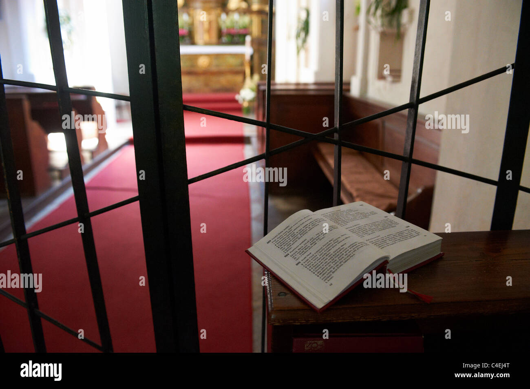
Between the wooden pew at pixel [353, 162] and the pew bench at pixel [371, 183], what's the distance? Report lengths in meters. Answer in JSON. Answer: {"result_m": 0.62}
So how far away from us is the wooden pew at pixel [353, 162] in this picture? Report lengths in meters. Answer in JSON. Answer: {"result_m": 4.60}
